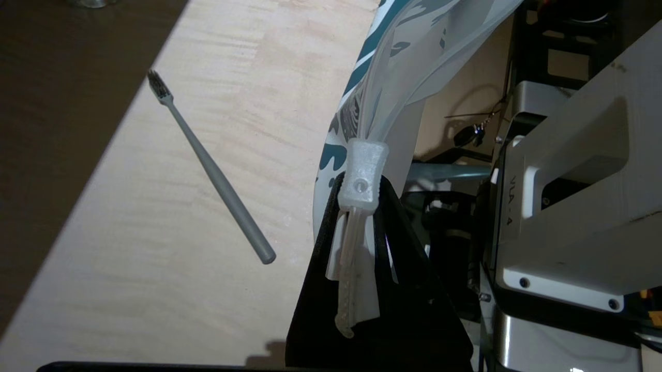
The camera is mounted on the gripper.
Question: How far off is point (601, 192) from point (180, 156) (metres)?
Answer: around 0.318 m

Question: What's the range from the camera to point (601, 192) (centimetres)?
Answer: around 25.1 cm

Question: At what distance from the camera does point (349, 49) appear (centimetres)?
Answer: around 29.7 cm

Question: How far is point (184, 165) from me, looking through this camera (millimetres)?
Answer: around 253 mm

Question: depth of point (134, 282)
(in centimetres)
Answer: around 22.4 cm

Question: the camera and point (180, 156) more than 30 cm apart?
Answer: no

